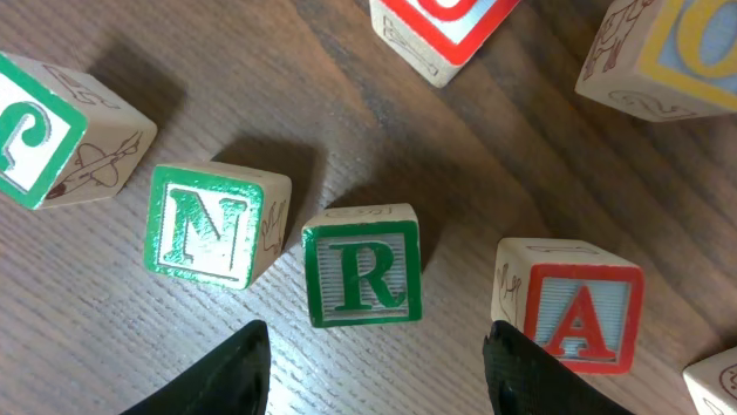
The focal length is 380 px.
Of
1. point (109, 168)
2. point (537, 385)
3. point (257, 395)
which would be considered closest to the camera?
point (537, 385)

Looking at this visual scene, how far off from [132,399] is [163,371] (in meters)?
0.017

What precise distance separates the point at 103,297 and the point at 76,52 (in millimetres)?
83

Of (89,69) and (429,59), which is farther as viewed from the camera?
(89,69)

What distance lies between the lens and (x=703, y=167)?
0.118m

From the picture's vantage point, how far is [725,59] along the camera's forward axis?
0.086 metres

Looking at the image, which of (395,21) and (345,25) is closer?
(395,21)

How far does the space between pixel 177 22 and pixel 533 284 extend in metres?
0.132

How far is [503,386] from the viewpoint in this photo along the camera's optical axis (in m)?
0.077

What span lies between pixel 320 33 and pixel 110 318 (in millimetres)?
123

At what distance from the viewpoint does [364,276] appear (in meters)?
0.098

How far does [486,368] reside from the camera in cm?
9.1

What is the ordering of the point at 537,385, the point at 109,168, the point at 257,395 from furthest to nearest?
the point at 109,168 > the point at 257,395 > the point at 537,385

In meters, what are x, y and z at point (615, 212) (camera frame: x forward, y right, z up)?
(0.121, 0.080, -0.002)

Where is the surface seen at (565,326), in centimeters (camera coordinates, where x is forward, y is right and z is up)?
(9.7, 5.1, -3.1)

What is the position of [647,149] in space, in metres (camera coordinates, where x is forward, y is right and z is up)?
(0.118, 0.089, 0.018)

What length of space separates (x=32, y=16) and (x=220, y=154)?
73mm

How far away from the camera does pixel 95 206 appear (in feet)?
0.429

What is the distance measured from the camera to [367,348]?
13.3 cm

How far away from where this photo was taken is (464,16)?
0.088 meters

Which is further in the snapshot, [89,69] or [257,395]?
[89,69]

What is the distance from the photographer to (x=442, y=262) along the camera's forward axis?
0.417 ft
